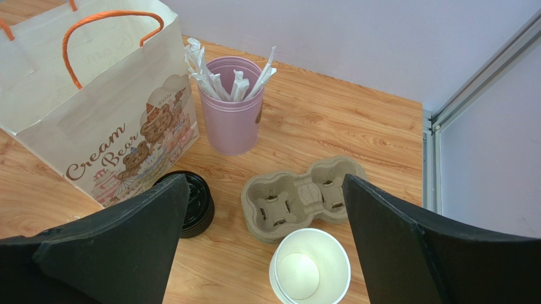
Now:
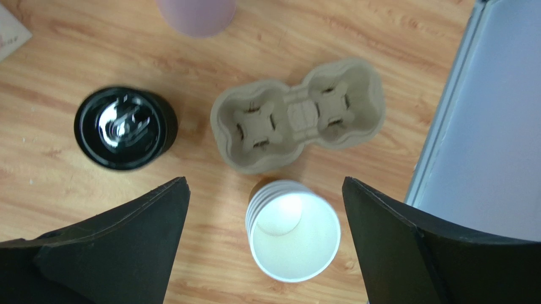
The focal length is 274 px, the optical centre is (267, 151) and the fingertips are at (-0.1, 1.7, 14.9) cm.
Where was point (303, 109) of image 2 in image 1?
[309, 188]
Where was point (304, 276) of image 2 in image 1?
out of view
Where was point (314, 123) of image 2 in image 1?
[319, 198]
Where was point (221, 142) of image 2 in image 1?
[248, 213]
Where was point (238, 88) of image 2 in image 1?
[261, 175]
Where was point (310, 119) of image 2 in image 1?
[315, 196]
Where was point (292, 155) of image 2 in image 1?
[304, 223]
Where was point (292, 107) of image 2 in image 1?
[300, 188]
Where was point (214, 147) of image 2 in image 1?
[241, 231]
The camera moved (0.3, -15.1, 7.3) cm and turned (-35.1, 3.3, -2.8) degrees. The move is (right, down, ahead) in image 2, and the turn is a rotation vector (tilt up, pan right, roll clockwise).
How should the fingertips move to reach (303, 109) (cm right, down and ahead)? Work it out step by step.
Match in image 1: (309, 188)
Lens distortion: small
Corrected for the turn = (309, 188) rotated by (35.1, -3.3, 2.8) degrees = (299, 11)
Disparity in y = 11 - 109 = -98 px
Pixels from centre = 11 - 151 = -140 px
Depth = (focal length * move down - pixels from centre * move ahead) / disparity = (274 * (-15.1) - (-140) * 7.3) / (-98) = (-4137.4 - (-1022)) / (-98) = -3115.4 / (-98) = 31.8 cm
Right of the camera = (x - centre x) * depth / focal length = (303 - 267) * 31.8 / 274 = 4.2 cm
Down from the camera = (y - centre y) * depth / focal length = (109 - 151) * 31.8 / 274 = -4.9 cm
Offset = (right, down, depth) - fingertips = (4.2, -4.9, 31.8) - (-0.1, 1.7, 14.9) = (4.3, -6.6, 16.9) cm
Between the fingers? no
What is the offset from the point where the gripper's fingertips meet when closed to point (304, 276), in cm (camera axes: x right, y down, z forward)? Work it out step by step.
Match in image 1: out of view, so can't triangulate
Estimated depth: about 26.3 cm
Right of the camera: about 3.6 cm
Down from the camera: about 12.2 cm
Offset = (right, down, depth) - fingertips = (3.6, 12.2, 26.3) - (-0.1, 1.7, 14.9) = (3.7, 10.5, 11.4) cm
Between the fingers? no
